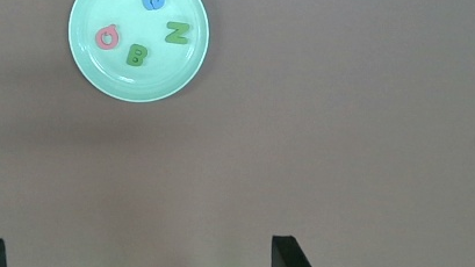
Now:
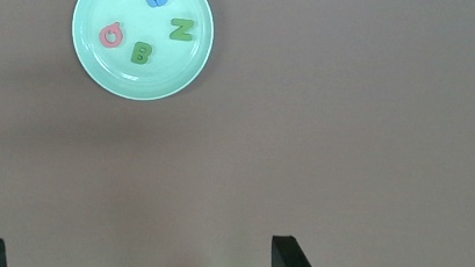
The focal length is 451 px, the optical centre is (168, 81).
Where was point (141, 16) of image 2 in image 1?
[137, 19]
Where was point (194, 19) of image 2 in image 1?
[190, 22]
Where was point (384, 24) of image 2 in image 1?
[377, 32]
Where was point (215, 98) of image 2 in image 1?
[209, 101]
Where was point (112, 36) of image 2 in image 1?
[107, 38]
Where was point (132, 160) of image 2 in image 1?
[126, 162]
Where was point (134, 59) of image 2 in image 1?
[129, 61]
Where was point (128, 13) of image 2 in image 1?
[124, 15]
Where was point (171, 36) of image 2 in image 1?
[166, 39]
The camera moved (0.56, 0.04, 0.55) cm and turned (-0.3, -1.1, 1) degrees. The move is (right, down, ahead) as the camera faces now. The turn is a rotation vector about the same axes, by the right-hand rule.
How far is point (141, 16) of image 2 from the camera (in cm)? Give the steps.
Match in image 1: (137, 19)
Lens distortion: small
Without the rotation = (137, 19) rotated by (0.3, 1.1, -1) degrees = (145, 17)
Disparity in x = 145 − 141 = 4 px, too small to triangulate
Depth ≈ 64.7 cm
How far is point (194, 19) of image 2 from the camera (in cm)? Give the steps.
Match in image 1: (190, 22)
Lens distortion: small
Without the rotation = (190, 22) rotated by (0.3, 1.1, -1) degrees = (198, 19)
Disparity in x = 198 − 194 = 4 px, too small to triangulate
Depth ≈ 64.2 cm
